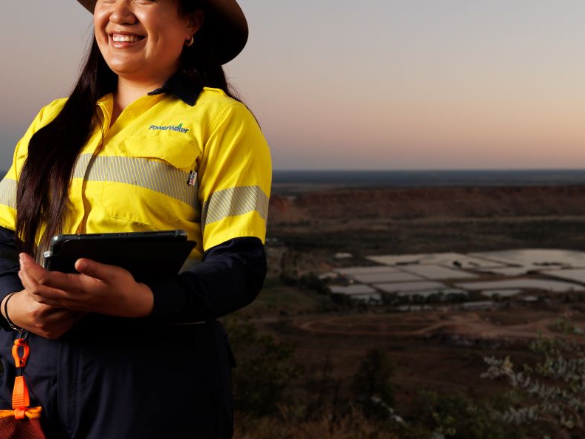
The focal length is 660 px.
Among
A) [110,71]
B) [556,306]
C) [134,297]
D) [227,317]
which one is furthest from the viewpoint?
[556,306]

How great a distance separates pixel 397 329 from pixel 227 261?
2130 cm

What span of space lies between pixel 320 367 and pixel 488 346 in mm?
5862

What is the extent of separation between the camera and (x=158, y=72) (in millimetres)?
1769

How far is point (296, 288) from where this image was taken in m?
31.8

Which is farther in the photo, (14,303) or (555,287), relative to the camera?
(555,287)

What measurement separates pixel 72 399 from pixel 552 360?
3336mm

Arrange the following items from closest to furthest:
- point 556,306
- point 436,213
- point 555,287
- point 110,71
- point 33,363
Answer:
point 33,363
point 110,71
point 556,306
point 555,287
point 436,213

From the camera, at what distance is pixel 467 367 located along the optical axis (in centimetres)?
1717

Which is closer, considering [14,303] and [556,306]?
[14,303]

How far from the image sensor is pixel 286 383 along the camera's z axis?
961 centimetres

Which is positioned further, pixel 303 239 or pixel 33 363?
pixel 303 239

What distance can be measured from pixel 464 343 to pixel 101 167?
1981cm

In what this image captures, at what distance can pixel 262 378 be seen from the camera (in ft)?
29.6

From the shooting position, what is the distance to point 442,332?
21392 millimetres

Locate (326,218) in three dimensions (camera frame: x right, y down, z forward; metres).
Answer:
(4.00, -0.14, 75.39)

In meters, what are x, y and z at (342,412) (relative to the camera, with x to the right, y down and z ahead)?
(0.74, 2.83, 9.73)

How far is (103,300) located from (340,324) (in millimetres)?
22107

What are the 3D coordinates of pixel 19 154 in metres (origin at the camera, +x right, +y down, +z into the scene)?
(-0.72, -0.17, 1.81)

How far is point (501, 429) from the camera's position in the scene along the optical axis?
753cm

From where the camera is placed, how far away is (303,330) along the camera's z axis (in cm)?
2220

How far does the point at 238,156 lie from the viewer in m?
1.54

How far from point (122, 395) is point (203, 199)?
46 cm
